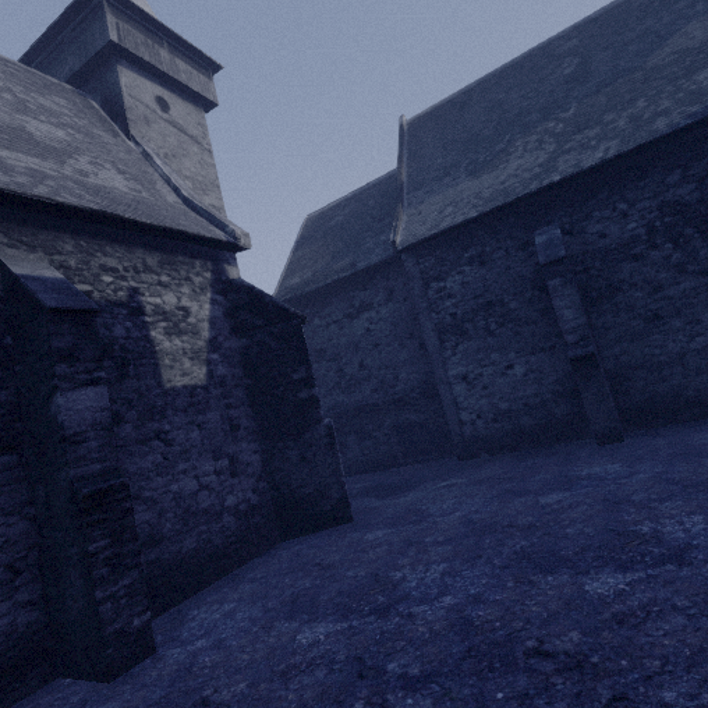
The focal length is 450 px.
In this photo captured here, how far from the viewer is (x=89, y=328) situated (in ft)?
22.1

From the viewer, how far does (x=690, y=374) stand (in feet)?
34.6

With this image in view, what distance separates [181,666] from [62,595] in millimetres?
1981

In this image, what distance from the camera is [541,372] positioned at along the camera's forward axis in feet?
40.7

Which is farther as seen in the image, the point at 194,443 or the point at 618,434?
the point at 618,434

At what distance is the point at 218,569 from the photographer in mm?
8653

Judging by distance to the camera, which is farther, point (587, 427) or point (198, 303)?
point (587, 427)

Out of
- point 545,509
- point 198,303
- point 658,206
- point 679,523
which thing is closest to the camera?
point 679,523

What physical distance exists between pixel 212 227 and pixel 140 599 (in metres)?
7.77

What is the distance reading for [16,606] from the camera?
20.2 ft

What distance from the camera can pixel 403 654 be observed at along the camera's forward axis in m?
4.49

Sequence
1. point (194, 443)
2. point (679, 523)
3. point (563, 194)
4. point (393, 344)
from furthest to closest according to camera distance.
1. point (393, 344)
2. point (563, 194)
3. point (194, 443)
4. point (679, 523)

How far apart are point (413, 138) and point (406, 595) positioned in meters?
16.5

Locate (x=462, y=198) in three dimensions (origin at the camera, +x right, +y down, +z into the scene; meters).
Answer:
(3.46, -4.95, 13.78)

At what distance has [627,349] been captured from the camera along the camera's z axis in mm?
11239

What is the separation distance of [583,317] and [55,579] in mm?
11438

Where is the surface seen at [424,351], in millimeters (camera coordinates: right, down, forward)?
(2436, -96, 15040)

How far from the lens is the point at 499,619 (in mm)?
4588

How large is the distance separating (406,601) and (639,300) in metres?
9.72

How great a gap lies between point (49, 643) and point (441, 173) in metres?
15.2

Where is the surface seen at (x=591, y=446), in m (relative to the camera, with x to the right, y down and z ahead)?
(5.95, 2.29, 10.88)

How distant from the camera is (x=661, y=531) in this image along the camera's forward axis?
543cm

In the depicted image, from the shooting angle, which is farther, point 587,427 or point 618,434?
point 587,427
